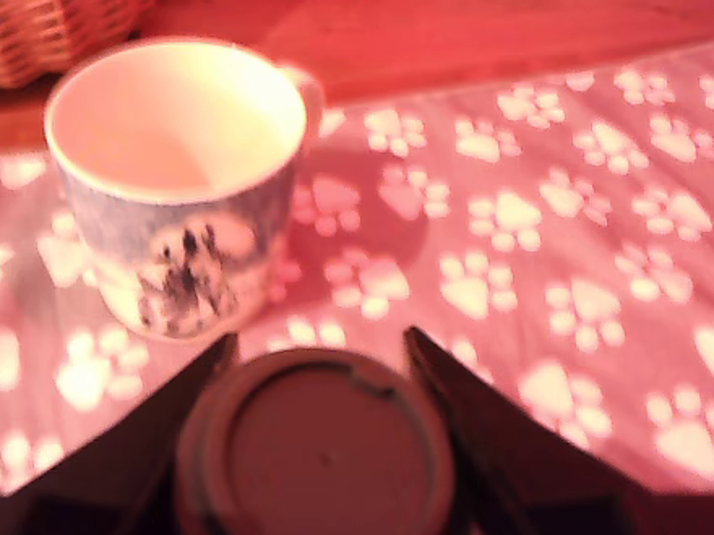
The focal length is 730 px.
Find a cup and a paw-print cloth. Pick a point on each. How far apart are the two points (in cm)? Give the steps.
Cup: at (177, 136), depth ≈ 28.7 cm
Paw-print cloth: at (588, 232), depth ≈ 31.4 cm
Difference in the image plane ≈ 17.6 cm
Depth difference = 31.4 - 28.7 = 2.7 cm
Straight-line distance = √(difference in the image plane² + depth difference²) = √(17.6² + 2.7²) = 17.8 cm
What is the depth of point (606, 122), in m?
0.37
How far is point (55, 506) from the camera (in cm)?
5.8
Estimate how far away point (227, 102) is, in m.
0.27
